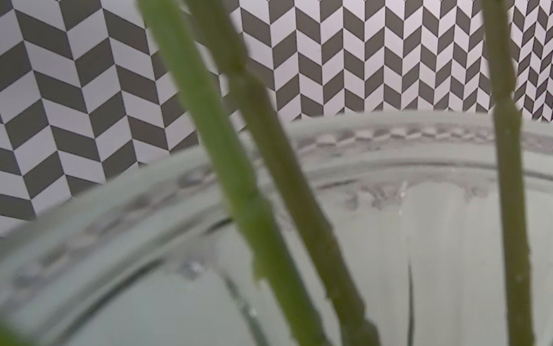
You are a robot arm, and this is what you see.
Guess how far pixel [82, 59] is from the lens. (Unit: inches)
15.2 inches, roughly.
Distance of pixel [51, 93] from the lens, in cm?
Looks like 38.9 centimeters.
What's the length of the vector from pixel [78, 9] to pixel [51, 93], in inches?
Around 2.6 inches, point to point.
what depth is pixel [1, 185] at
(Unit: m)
Maybe 0.404 meters.
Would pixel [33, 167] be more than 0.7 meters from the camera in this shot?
no
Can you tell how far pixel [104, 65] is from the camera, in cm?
About 39.3 centimeters.
